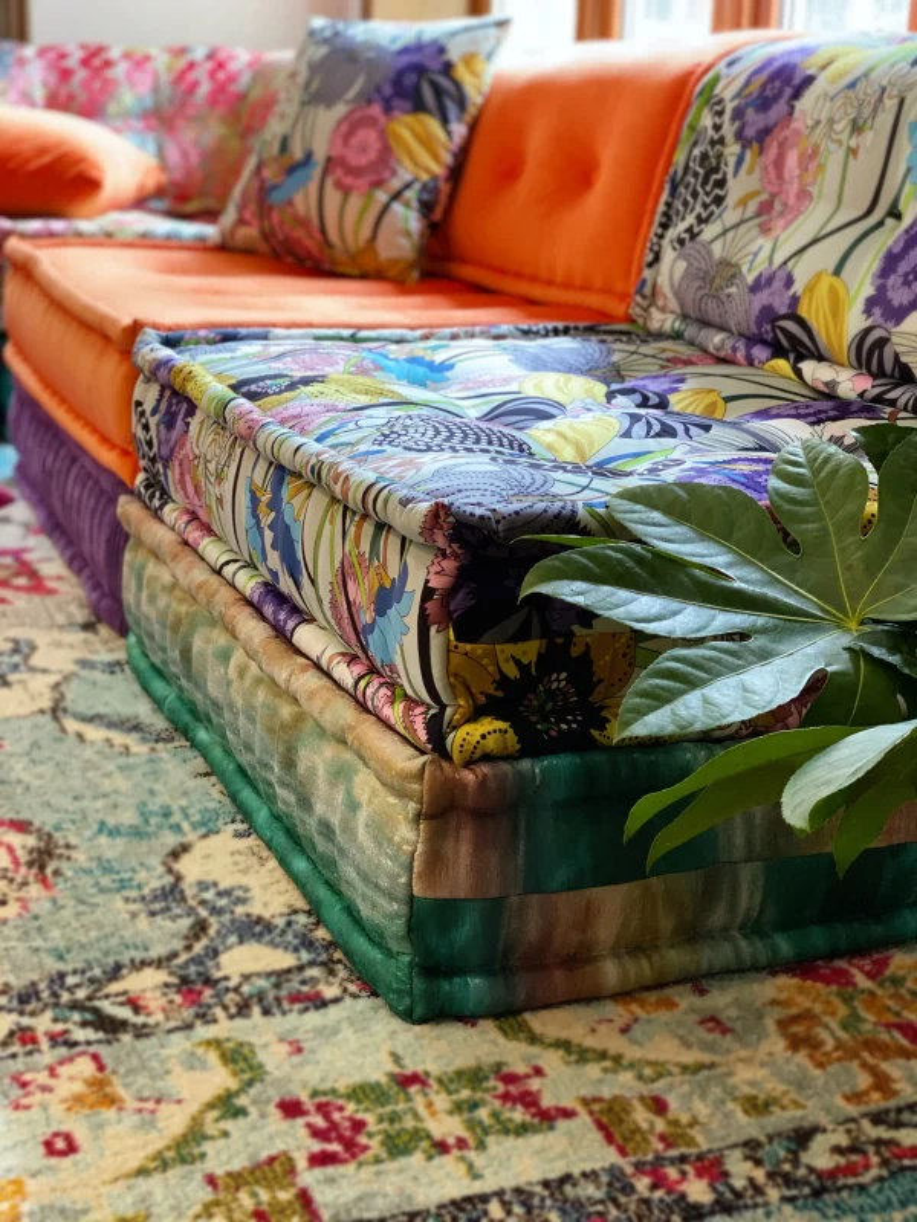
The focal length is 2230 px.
Q1. Please estimate the real-world length of the floral patterned cushion located at (364,144), taking its longest visible dimension. Answer in m. Just the number.
A1. 0.47

